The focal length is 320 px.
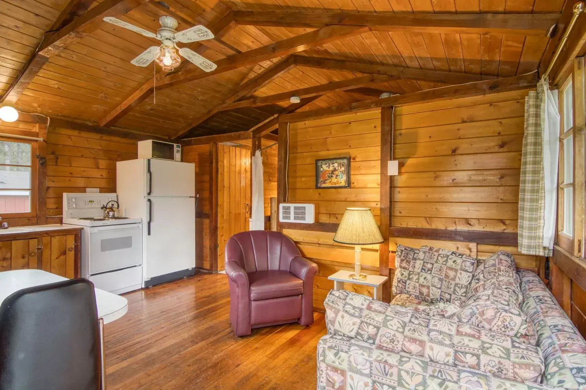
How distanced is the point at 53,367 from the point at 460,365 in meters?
1.36

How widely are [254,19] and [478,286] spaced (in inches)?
108

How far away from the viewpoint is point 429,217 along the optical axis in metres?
3.08

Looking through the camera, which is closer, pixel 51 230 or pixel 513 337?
pixel 513 337

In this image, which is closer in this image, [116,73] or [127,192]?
[116,73]

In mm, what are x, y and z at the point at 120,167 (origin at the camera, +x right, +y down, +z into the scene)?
(-2534, -399, 4672)

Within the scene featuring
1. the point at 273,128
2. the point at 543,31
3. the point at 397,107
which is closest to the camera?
the point at 543,31

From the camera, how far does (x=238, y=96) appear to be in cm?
450

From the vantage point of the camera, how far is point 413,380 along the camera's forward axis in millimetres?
1081

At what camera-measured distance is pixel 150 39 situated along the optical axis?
3328mm

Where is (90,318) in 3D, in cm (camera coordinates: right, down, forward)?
(-73, 44, 114)

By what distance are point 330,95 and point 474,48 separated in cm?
233

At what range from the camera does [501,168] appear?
9.06 ft

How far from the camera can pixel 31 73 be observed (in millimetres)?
3229

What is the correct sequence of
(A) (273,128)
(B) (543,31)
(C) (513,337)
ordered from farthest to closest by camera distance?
(A) (273,128) > (B) (543,31) > (C) (513,337)

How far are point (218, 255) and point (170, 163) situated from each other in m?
1.73

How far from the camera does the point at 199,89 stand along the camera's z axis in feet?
14.4

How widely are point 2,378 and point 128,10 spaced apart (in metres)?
2.48

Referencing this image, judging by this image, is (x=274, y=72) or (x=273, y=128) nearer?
(x=274, y=72)

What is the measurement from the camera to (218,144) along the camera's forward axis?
539cm

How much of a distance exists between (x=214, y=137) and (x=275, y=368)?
3.92m

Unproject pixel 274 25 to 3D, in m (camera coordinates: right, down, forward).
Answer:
(-0.16, -1.44, 2.70)

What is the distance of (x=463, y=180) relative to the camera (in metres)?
2.92
